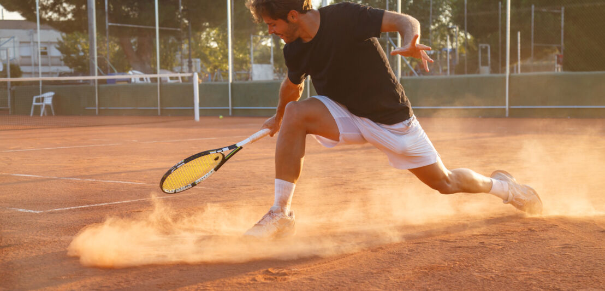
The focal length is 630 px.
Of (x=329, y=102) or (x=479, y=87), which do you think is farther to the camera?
(x=479, y=87)

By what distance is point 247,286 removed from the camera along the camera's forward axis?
8.85ft

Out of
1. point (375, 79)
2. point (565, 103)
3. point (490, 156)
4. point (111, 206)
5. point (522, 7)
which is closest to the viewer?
point (375, 79)

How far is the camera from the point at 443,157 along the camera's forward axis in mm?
8273

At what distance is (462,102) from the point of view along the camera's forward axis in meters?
19.2

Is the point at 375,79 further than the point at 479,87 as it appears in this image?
No

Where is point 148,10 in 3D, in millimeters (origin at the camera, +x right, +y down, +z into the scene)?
(-7723, -6739, 31609)

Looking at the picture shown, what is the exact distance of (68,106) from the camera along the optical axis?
26.4m

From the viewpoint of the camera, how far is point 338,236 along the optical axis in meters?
3.66

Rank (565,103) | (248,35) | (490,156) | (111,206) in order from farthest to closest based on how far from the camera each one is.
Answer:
(248,35) → (565,103) → (490,156) → (111,206)

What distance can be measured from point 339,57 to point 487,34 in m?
29.9

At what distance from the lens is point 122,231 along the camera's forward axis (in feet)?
12.3

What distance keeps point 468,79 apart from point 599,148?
394 inches

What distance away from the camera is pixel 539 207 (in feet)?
13.7

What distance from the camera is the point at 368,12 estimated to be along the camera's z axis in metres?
3.44

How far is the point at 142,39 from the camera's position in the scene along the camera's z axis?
110 feet

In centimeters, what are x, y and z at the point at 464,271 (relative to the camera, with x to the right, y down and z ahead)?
(74, 57, 288)

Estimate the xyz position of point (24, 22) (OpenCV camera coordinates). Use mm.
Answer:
(-27197, -11984, 61719)

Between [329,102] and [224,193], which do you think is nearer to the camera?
[329,102]

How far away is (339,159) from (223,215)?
3997 millimetres

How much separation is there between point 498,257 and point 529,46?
1078 inches

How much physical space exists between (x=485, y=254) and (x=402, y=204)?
1601 millimetres

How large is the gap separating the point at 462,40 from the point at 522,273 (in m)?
39.3
